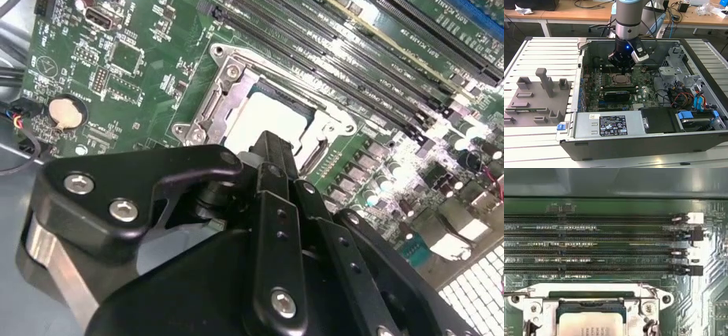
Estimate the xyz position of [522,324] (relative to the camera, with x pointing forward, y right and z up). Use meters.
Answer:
(0.202, -0.059, -0.046)

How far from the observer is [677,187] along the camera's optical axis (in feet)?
0.61

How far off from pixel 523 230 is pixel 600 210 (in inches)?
1.97

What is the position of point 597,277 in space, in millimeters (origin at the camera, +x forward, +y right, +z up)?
(207, -12, -16)

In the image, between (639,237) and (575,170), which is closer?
(575,170)

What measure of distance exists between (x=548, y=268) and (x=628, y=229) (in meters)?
0.06

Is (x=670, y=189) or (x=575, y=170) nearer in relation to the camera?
(x=575, y=170)

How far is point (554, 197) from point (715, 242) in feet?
0.35

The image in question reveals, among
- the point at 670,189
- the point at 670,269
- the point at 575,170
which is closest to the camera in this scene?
the point at 575,170

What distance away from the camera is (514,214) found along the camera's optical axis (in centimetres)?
20.1

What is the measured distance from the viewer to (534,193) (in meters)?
0.20

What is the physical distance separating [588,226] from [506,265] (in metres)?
0.06

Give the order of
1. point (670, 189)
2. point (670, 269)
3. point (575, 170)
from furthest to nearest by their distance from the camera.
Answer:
point (670, 269)
point (670, 189)
point (575, 170)

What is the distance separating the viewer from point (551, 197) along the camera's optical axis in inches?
8.04

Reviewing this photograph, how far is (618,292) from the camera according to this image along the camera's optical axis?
0.21 meters

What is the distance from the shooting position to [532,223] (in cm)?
20.2

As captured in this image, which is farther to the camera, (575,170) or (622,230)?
(622,230)

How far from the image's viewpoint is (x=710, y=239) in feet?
0.71

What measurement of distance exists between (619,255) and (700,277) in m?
0.06

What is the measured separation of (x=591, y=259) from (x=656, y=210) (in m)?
0.05

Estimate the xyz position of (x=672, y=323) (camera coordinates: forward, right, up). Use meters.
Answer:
(0.214, 0.036, -0.046)

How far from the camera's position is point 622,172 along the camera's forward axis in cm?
15.0

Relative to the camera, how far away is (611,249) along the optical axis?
0.21 m
